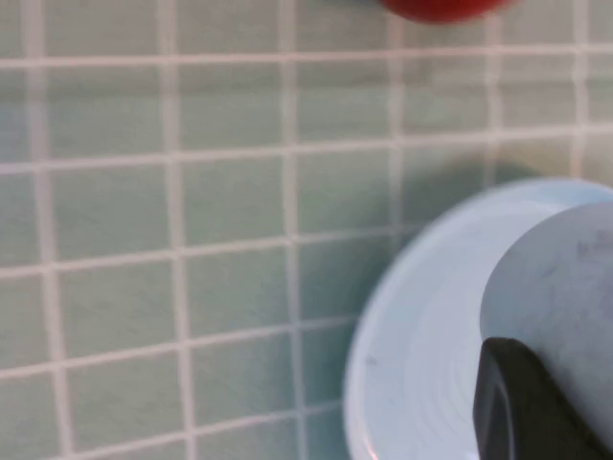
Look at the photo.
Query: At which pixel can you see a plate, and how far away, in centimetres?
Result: [421, 335], 29.4 centimetres
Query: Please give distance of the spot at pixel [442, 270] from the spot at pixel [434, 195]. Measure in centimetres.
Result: 3.8
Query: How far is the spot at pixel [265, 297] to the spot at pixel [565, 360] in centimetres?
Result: 18.4
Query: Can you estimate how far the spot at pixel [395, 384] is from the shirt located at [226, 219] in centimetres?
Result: can't see any shirt
